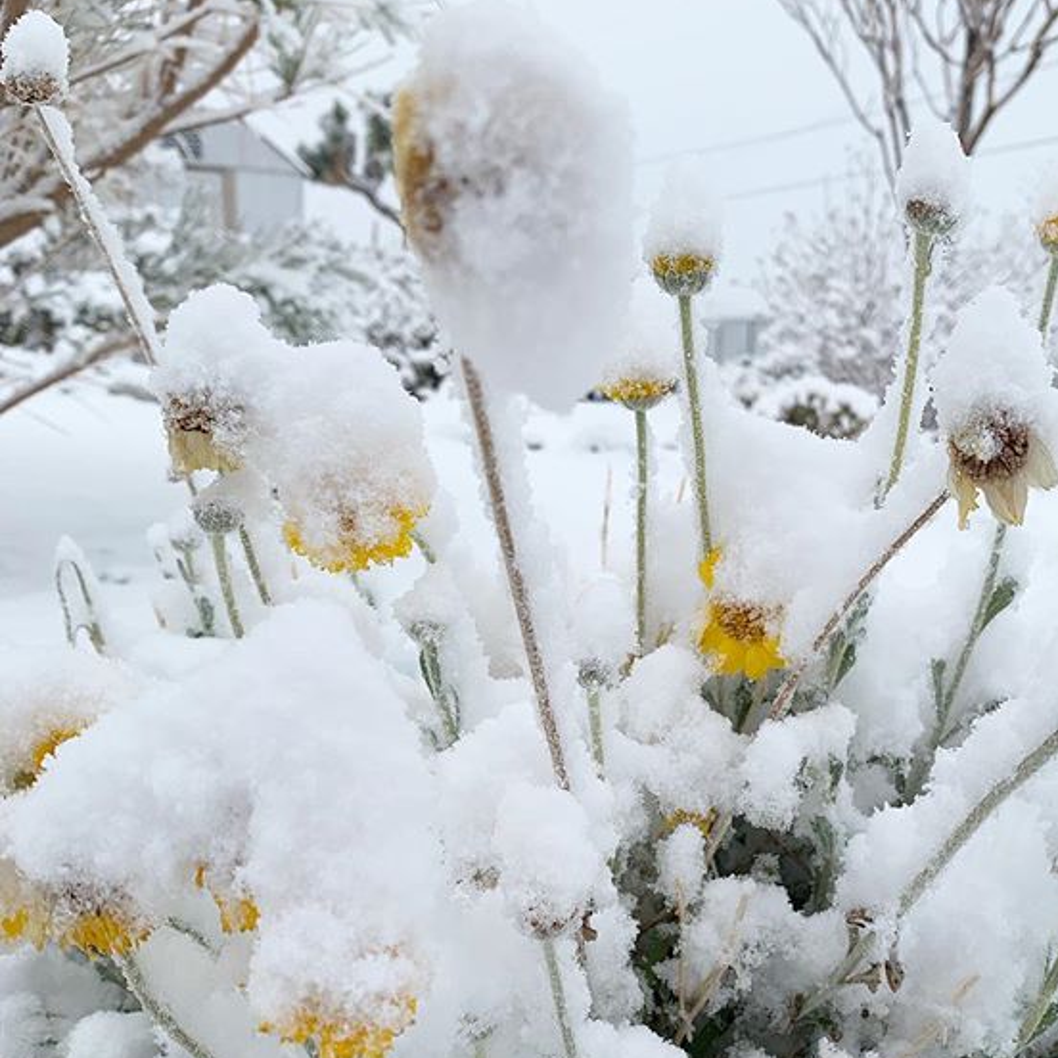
The offset in depth of the thin plant stem @ [514, 568] relative to the white snow cap @ [518, 200] is 8 cm.
The range from the camera to the yellow flower @ [345, 1034] is 37 cm.
From the lens, the green stem @ [1053, 740] is about 42 cm away.
In camera coordinates, the spot at pixel [253, 656] has a depth of 42 cm.
The spot at pixel [976, 378] is at a depth of 46 cm.
The estimated depth of the spot at pixel [284, 725] from the camera is 40 cm.
